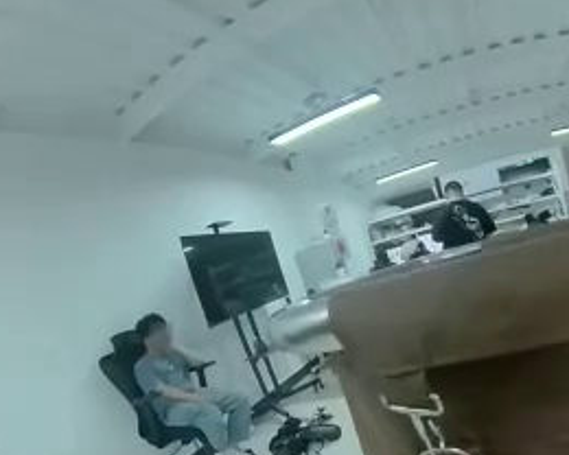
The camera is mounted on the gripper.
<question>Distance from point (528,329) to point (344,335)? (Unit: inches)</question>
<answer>3.0 inches</answer>
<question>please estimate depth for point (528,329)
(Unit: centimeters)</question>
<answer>Maybe 8.4 centimeters.</answer>
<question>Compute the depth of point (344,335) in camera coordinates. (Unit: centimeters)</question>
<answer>13.5 centimeters.</answer>
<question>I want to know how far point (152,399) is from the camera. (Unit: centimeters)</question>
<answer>Around 225.7 centimeters.</answer>
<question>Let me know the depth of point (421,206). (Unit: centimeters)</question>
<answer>Around 463.2 centimeters.</answer>
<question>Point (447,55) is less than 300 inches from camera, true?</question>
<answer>yes</answer>
